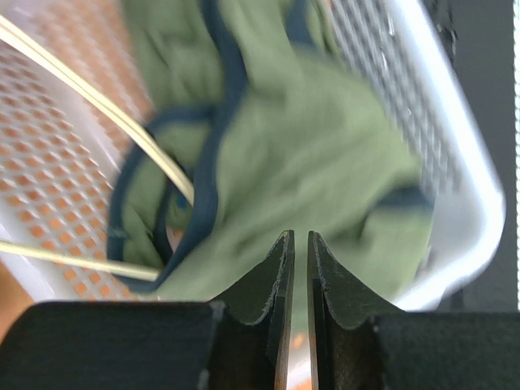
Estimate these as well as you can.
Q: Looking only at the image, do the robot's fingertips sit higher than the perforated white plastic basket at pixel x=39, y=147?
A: No.
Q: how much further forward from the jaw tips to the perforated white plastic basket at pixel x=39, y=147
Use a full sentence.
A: Looking down the gripper's axis, the fingertips are behind the perforated white plastic basket at pixel x=39, y=147 by 11.0 cm.
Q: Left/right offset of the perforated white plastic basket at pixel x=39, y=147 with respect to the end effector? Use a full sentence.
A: With respect to the gripper tips, the lateral displacement of the perforated white plastic basket at pixel x=39, y=147 is 19.4 cm left.
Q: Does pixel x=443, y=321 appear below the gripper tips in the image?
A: Yes.
